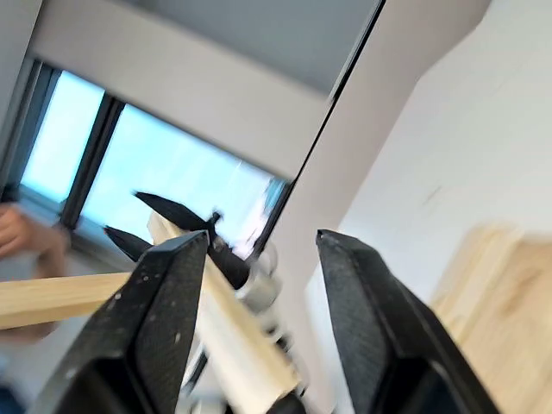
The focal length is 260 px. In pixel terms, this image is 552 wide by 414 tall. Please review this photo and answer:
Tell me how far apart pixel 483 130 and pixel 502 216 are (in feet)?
0.588

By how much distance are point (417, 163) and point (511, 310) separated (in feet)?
1.417

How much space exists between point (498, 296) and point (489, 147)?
0.785 ft

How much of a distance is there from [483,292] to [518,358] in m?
0.075

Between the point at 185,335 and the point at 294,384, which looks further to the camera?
the point at 294,384

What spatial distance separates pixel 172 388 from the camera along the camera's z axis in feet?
0.226

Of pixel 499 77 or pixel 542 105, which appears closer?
pixel 542 105

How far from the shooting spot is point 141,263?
0.071 metres

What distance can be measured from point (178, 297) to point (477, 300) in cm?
28.9

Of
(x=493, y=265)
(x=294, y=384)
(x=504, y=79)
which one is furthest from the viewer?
(x=504, y=79)

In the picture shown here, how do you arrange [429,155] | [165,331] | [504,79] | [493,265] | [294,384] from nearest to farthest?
1. [165,331]
2. [294,384]
3. [493,265]
4. [504,79]
5. [429,155]

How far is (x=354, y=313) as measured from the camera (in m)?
0.069

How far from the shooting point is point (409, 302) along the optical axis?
0.199 feet

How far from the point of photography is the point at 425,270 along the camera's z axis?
0.374 metres

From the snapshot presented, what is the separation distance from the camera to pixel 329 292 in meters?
0.090

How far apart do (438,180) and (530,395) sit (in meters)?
0.363

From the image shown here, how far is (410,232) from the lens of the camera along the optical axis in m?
0.458

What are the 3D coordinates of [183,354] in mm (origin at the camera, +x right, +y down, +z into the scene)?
(-25, 38, 76)

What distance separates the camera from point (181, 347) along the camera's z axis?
0.244 ft

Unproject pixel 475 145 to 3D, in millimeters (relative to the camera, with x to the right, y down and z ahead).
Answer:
(310, -116, 395)

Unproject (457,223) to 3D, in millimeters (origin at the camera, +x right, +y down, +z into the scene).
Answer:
(253, 2, 354)

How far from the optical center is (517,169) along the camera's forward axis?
0.295 metres

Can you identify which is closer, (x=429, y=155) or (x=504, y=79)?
(x=504, y=79)
